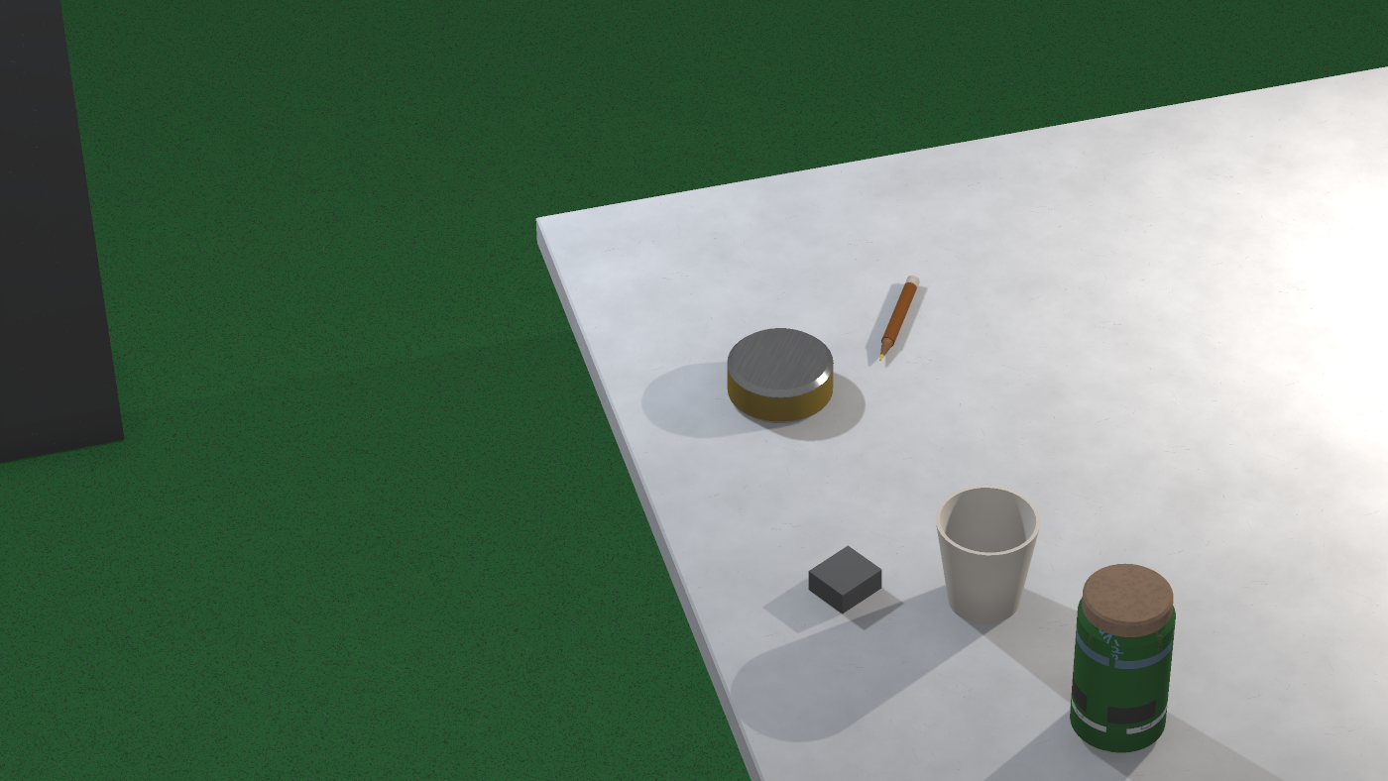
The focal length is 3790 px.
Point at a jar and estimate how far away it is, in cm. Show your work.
Pixel: (1122, 658)
Opposite edges: (1113, 752), (1131, 564)
Apparent size = sqrt((1131 - 1113)^2 + (752 - 564)^2) = 189 px
Physical size: about 14.1 cm
Depth = focal length * physical size / apparent size = 3790 * 14.1 / 189 = 282.7 cm
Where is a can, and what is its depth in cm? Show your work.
Pixel: (779, 375)
Opposite edges: (727, 375), (833, 375)
Apparent size = 833 - 727 = 106 px
Physical size: about 8.4 cm
Depth = focal length * physical size / apparent size = 3790 * 8.4 / 106 = 300.3 cm
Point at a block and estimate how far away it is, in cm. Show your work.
Pixel: (845, 579)
Opposite edges: (819, 596), (871, 562)
Apparent size = sqrt((871 - 819)^2 + (596 - 562)^2) = 62 px
Physical size: about 4.8 cm
Depth = focal length * physical size / apparent size = 3790 * 4.8 / 62 = 293.4 cm
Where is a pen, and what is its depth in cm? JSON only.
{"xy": [898, 314], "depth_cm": 310.2}
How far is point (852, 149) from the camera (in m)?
4.482
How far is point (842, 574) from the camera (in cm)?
285.3
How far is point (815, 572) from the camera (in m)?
2.855
